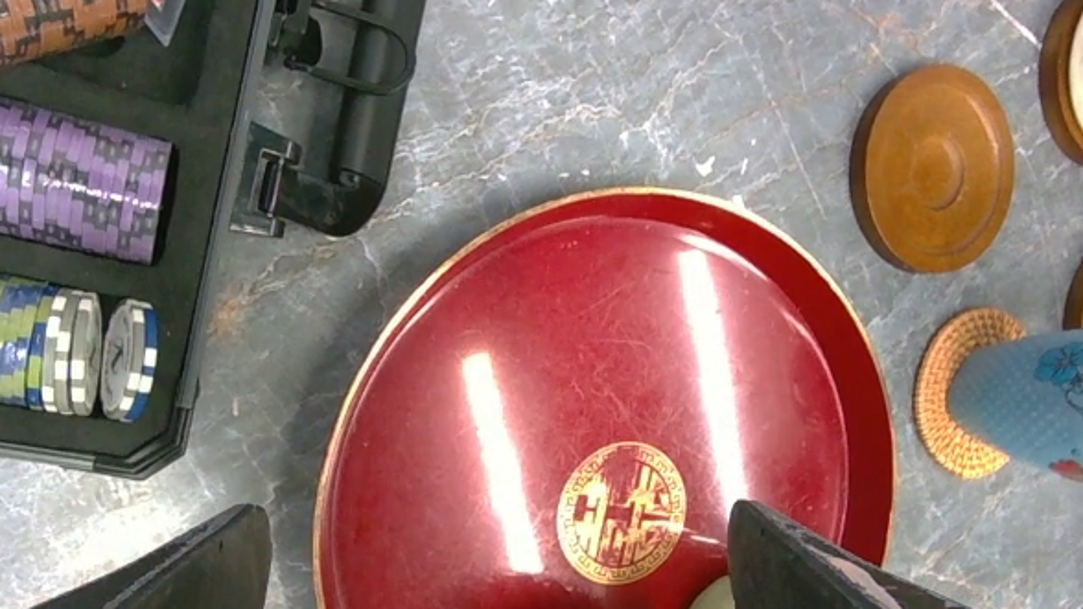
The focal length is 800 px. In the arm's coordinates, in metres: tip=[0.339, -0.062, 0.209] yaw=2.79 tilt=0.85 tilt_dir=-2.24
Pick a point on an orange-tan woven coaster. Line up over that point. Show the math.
Orange-tan woven coaster: at (942, 389)
Going straight down, the gripper lands at: (347, 429)
Offset right in the picture ≈ 0.341 m
Offset up in the picture ≈ 0.007 m
Picture right, in the arm's axes = (cos(yaw), sin(yaw)) = (cos(2.79), sin(2.79)) = (-0.939, 0.344)
Picture up, in the arm's axes = (-sin(yaw), cos(yaw)) = (-0.344, -0.939)
Move = offset right * picture right + offset up * picture up = 0.341 * (-0.939, 0.344) + 0.007 * (-0.344, -0.939) = (-0.323, 0.111) m
Target = tip + move = (0.339, -0.062) + (-0.323, 0.111) = (0.016, 0.049) m
Distance to move = sqrt((-0.323)^2 + 0.111^2) = 0.342 m
Lined up before the move (within 0.02 m)? 0.342 >= 0.02, so no
